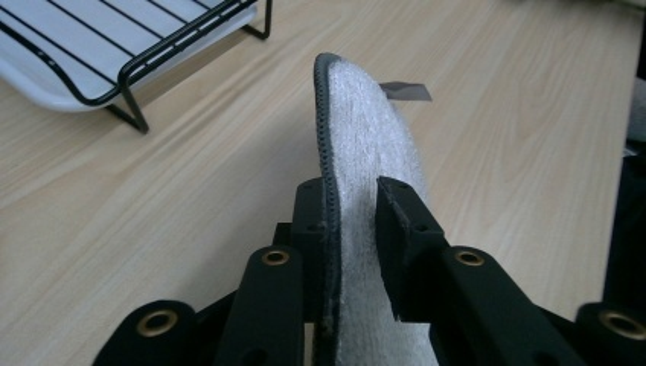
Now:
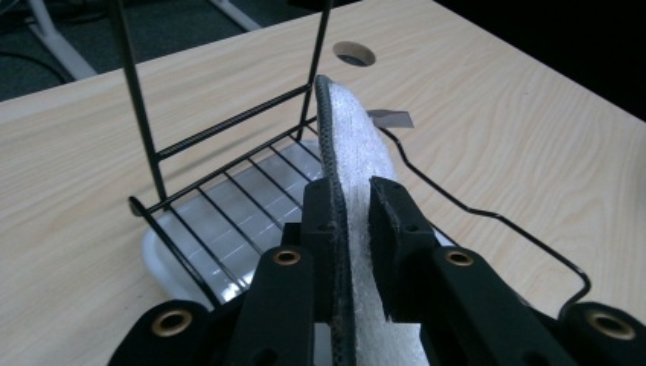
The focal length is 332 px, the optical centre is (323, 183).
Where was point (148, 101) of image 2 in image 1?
out of view
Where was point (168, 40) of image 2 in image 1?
out of view
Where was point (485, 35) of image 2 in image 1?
out of view
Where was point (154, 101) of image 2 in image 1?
out of view
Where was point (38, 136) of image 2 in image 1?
out of view
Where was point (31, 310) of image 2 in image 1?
out of view
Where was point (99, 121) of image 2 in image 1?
out of view
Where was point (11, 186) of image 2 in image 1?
out of view
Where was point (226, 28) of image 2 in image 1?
out of view
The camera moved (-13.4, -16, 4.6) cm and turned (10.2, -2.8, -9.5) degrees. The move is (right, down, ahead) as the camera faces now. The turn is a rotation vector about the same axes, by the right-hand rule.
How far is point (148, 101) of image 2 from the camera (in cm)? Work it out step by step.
In image 1: out of view, so can't triangulate
Depth ≈ 25.8 cm
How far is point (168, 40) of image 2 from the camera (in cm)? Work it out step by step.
In image 1: out of view, so can't triangulate
Depth ≈ 146.9 cm
